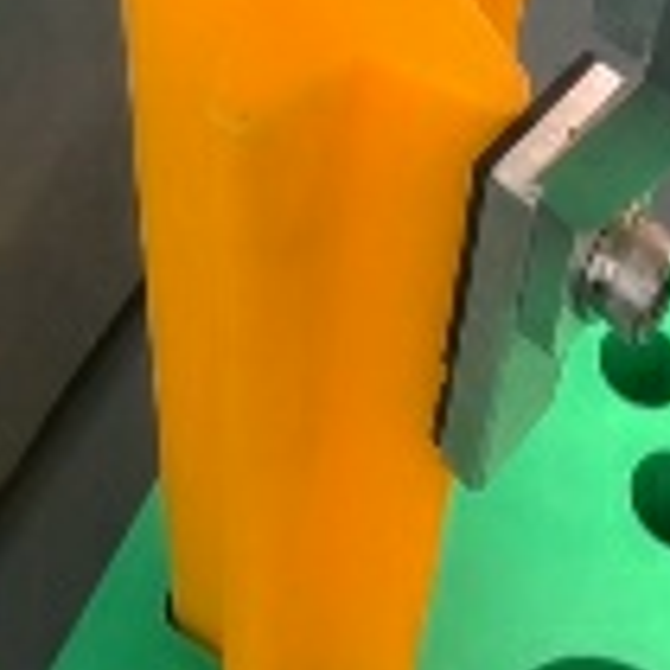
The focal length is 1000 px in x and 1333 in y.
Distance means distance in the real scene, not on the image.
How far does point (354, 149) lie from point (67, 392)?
0.214 m

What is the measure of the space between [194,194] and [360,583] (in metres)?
0.061

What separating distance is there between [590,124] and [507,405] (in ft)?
0.099

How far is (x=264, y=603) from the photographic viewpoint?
0.162 meters

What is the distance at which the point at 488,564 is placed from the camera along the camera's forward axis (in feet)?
0.739

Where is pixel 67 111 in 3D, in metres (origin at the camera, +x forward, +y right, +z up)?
(0.322, -0.086, 0.053)

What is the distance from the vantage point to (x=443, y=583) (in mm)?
222

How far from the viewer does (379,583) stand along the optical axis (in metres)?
0.165

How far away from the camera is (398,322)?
134mm

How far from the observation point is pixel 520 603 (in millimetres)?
220

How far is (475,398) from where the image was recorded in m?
0.129

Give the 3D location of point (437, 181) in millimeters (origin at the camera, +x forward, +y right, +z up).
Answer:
(120, 12, 13)

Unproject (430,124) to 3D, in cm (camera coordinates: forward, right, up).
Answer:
(11.8, 1.1, 1.8)

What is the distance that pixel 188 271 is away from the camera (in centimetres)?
14.2

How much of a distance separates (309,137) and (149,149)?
29 millimetres

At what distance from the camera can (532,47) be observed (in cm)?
41.1

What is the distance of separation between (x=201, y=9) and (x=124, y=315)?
21.9 cm
